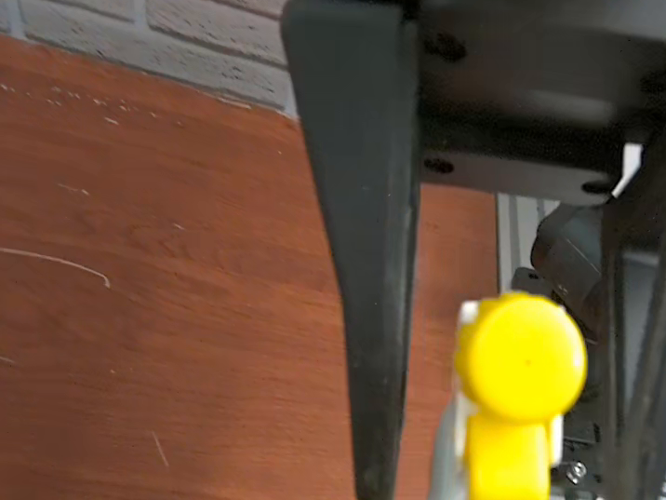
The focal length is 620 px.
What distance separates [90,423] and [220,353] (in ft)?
0.264

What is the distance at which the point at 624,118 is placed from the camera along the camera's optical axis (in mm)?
125

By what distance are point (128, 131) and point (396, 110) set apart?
1.696 ft

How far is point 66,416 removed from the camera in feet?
1.303

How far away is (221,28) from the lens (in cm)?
69.3

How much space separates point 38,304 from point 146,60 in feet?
1.176

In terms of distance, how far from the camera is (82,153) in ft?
1.847

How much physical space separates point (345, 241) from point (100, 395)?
33.5 centimetres

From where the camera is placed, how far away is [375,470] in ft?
0.382

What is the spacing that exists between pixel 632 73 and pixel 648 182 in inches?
1.08

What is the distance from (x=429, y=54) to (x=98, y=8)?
668 mm

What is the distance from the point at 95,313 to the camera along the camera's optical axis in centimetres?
45.0

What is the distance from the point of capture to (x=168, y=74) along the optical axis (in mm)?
736

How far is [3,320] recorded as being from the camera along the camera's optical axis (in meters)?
0.438

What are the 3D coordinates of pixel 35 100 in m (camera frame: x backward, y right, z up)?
(-0.603, -0.228, 0.112)

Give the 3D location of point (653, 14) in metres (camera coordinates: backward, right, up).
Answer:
(-0.099, 0.055, 0.038)

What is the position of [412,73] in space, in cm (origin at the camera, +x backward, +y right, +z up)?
(-11.0, 1.5, 2.8)

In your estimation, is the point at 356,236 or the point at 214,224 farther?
the point at 214,224

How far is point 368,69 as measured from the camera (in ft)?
0.359
